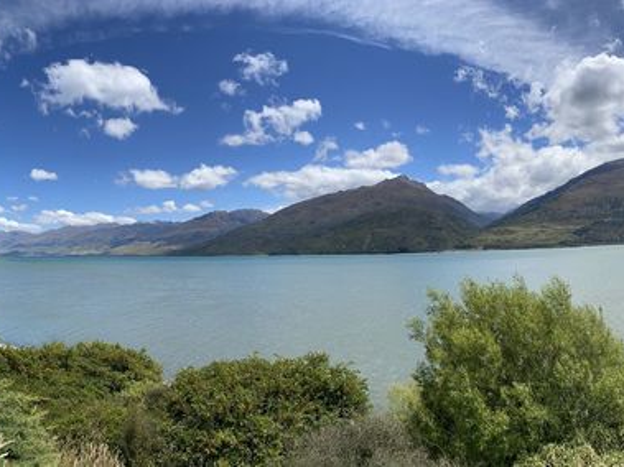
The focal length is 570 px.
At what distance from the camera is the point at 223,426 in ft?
52.6

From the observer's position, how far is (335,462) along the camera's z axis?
14.0 m

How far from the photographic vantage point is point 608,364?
15.8 meters

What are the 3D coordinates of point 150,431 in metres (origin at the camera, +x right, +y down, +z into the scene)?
(-4.48, 5.51, 15.97)

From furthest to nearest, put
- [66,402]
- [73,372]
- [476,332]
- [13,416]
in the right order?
[73,372]
[66,402]
[476,332]
[13,416]

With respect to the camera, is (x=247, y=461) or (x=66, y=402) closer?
(x=247, y=461)

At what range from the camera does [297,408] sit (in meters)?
17.0

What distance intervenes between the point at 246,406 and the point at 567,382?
28.6 ft

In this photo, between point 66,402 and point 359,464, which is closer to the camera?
point 359,464

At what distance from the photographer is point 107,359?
2626cm

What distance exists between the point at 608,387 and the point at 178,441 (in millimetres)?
11490

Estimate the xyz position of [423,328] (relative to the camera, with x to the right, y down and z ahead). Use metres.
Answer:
(3.58, 3.04, 18.32)

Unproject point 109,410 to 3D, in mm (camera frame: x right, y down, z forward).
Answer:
(-6241, 5465, 17749)

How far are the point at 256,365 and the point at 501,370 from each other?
299 inches

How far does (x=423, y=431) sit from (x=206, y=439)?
239 inches

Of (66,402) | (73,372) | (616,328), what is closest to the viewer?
(66,402)

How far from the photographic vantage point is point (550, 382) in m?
15.4

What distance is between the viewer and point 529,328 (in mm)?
16031

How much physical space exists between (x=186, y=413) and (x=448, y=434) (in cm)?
741

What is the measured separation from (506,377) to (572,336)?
86.9 inches

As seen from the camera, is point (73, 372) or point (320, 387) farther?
point (73, 372)

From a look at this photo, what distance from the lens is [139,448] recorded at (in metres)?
15.7

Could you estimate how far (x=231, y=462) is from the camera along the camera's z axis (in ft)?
50.5
